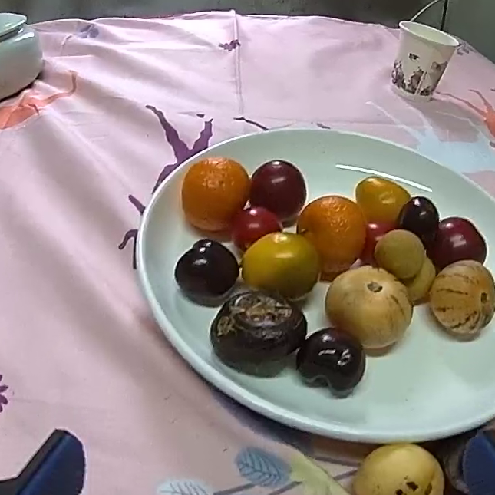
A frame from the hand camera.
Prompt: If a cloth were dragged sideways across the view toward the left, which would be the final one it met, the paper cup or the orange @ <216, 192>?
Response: the orange

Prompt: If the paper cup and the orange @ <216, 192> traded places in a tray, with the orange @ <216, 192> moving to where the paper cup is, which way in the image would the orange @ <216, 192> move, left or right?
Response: right

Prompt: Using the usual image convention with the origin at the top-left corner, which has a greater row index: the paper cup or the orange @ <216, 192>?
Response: the orange

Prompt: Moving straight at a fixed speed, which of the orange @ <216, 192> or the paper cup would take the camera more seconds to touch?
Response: the paper cup

